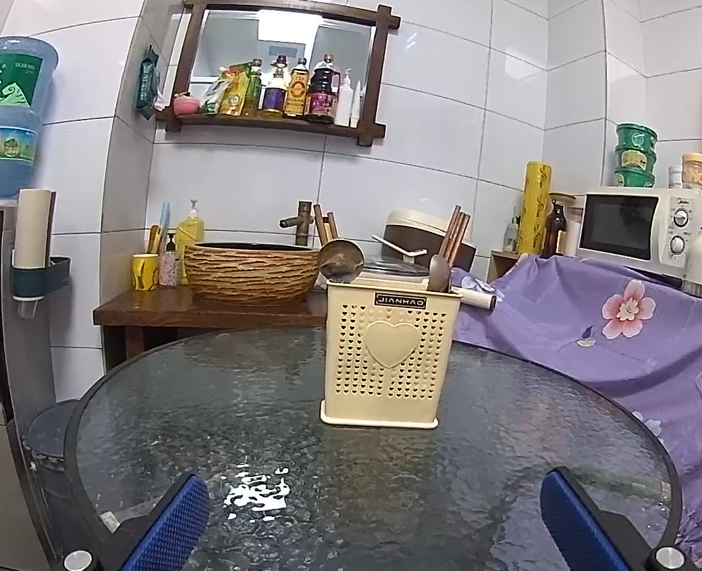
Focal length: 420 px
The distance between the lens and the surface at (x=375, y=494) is 0.31 metres.
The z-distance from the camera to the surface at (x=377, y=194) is 1.46 metres.
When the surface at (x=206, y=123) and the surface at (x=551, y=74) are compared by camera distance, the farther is the surface at (x=551, y=74).
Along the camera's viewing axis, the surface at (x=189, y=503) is 0.09 metres out.
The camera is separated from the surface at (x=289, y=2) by 1.23 metres.
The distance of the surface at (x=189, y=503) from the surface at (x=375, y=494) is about 0.26 metres.
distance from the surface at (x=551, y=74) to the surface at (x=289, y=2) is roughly 1.10 metres
